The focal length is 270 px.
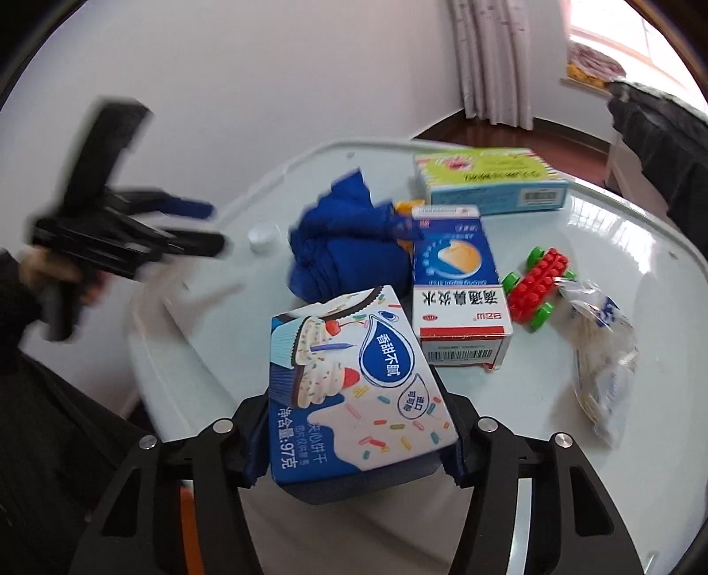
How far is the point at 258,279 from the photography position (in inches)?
8.74

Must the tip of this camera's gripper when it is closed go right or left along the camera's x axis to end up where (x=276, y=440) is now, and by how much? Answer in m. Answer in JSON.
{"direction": "left", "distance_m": 0.026}

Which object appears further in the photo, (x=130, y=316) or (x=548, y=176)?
(x=130, y=316)

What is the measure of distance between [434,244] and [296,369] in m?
0.113

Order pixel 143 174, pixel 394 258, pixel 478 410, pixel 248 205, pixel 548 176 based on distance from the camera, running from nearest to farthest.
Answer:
pixel 478 410
pixel 394 258
pixel 548 176
pixel 248 205
pixel 143 174

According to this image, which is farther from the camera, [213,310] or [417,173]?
[417,173]

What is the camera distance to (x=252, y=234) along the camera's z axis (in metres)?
0.248

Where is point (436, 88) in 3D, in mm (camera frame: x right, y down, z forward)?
(421, -1167, 1047)

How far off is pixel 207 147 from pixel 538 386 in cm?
67.1

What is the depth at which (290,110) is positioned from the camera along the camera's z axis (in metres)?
0.567

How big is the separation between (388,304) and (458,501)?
0.099 m

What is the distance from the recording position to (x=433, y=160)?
0.232 meters

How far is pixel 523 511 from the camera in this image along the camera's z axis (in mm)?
82

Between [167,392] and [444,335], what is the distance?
19.5cm

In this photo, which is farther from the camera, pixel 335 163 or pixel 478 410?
pixel 335 163

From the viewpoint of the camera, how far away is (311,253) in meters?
0.152

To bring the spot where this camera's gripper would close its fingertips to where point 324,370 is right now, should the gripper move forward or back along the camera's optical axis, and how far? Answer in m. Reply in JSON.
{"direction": "back", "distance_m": 0.037}

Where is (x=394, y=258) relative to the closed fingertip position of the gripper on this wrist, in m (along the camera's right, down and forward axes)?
(0.019, -0.063, 0.019)

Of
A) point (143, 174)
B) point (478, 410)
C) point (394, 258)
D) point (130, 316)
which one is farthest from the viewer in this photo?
point (143, 174)

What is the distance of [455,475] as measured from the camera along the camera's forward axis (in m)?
0.065

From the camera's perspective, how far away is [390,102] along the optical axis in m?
0.849

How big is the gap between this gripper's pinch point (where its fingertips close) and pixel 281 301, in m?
0.099

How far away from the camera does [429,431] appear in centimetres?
7.4

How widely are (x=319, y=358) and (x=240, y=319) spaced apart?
127 mm

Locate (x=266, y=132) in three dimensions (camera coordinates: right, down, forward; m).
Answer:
(-0.227, -0.440, 0.551)

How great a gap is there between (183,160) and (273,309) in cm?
49.2

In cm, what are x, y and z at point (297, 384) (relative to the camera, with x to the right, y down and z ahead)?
(-2.0, 2.6, 8.9)
